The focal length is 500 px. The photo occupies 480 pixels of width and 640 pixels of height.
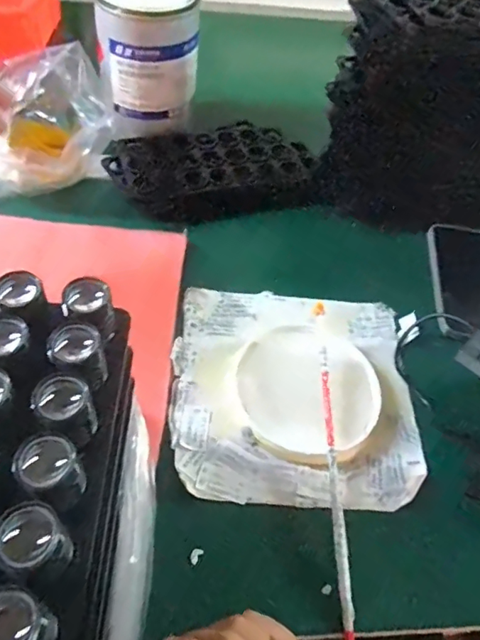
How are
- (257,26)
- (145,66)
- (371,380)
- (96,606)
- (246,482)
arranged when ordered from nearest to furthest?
(96,606), (246,482), (371,380), (145,66), (257,26)

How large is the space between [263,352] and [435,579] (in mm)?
225

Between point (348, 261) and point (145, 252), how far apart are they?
0.712ft

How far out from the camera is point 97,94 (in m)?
0.538

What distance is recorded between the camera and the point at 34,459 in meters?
0.186

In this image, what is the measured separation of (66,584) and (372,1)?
0.513 metres

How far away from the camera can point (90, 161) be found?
1.743 ft

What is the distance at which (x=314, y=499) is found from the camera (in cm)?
36.6

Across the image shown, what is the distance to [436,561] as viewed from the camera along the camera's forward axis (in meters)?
0.409

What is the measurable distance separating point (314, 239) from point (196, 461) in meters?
0.282

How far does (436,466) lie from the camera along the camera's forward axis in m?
0.432

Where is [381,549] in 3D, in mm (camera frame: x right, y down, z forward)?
(119, 193, 427)

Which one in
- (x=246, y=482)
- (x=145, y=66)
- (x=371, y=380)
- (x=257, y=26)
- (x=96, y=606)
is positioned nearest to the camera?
(x=96, y=606)

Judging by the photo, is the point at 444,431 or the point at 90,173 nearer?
the point at 444,431

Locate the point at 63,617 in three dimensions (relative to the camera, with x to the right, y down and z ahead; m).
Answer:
(-0.099, 0.168, 0.275)

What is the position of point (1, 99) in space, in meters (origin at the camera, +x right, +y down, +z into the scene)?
(-0.169, -0.155, 0.347)

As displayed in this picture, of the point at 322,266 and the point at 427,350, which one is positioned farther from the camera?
the point at 322,266

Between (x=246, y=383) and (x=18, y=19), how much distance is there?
54.7 cm

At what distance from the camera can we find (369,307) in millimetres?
484

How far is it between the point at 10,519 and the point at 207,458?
0.705 feet

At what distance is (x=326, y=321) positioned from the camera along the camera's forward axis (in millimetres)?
470

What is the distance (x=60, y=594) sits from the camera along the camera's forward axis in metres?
0.276
